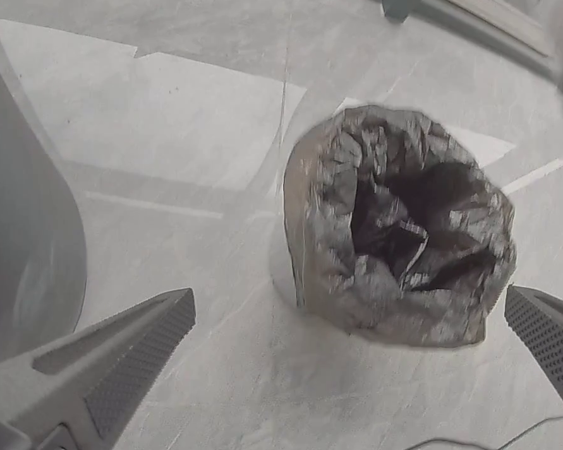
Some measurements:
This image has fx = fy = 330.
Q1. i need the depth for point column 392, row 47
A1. Roughly 70.2 centimetres from the viewpoint.

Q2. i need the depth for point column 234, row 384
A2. Roughly 43.5 centimetres from the viewpoint.

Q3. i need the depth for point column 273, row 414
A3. Roughly 43.8 centimetres from the viewpoint.

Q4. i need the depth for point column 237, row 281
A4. Roughly 46.9 centimetres from the viewpoint.

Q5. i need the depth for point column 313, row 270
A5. Roughly 24.5 centimetres from the viewpoint.

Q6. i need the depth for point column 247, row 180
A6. Roughly 50.9 centimetres from the viewpoint.

